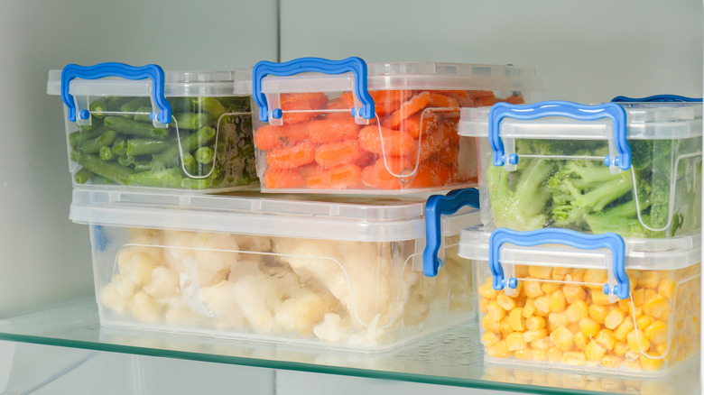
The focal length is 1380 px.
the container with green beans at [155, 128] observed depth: 0.784 m
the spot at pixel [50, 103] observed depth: 0.836 m
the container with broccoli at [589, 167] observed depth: 0.681 m
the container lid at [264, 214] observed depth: 0.772 m
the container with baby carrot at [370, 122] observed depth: 0.742 m
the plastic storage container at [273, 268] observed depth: 0.772 m
